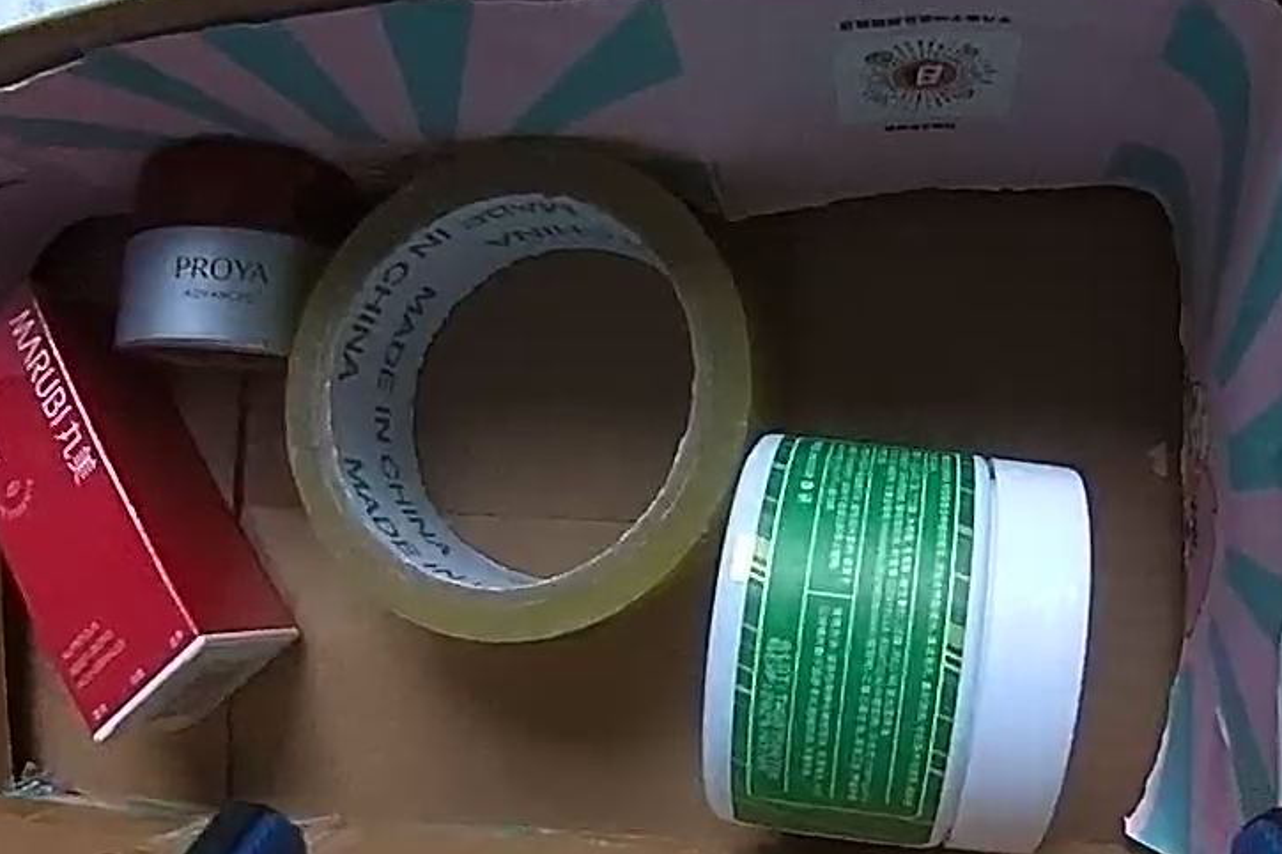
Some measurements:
range to the red carton	19.8 cm
the white-lidded jar at <900, 621> real width	5.5 cm
the white-lidded jar at <900, 621> camera depth	15.5 cm
